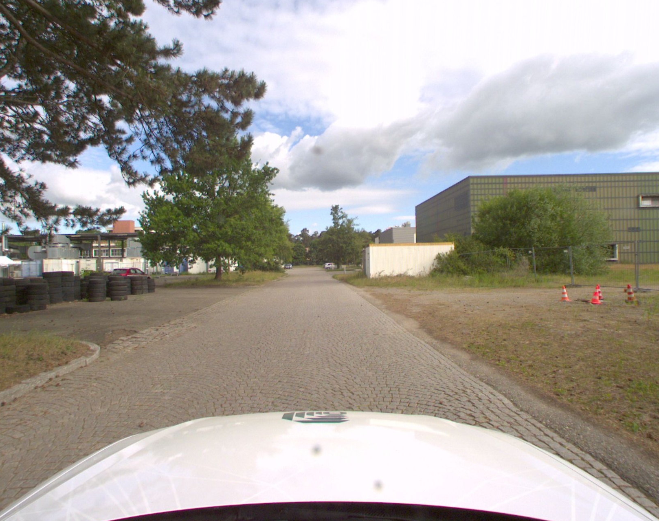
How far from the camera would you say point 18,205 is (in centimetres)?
929

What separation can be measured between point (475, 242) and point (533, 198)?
4.71 metres

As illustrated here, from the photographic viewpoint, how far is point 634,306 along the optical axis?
11.5 m

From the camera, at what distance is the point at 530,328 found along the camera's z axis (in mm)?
8753

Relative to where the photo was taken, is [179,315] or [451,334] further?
[179,315]

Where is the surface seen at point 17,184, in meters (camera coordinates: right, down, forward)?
(-7.49, -1.79, 9.06)

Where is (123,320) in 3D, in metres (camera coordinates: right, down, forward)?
(-5.87, 1.67, 10.88)

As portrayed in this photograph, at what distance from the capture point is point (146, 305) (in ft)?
48.1

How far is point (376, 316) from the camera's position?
1092 centimetres

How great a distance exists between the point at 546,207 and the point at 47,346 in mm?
28837

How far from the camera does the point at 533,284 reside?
2119 centimetres

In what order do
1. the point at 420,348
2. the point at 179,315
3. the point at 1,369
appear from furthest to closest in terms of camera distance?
the point at 179,315
the point at 420,348
the point at 1,369

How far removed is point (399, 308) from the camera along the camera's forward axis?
1265cm

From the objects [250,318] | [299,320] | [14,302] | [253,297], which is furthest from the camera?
[253,297]

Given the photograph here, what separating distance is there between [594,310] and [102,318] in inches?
544

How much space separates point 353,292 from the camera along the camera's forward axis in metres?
19.8

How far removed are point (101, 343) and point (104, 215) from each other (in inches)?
201

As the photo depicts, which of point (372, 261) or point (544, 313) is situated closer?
point (544, 313)

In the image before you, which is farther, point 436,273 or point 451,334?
point 436,273

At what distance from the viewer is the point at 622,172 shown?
4397 centimetres

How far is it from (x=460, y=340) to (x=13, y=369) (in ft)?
23.6

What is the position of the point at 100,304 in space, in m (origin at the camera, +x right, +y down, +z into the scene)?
(-9.05, 1.74, 15.08)

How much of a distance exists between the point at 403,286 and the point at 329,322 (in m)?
13.4
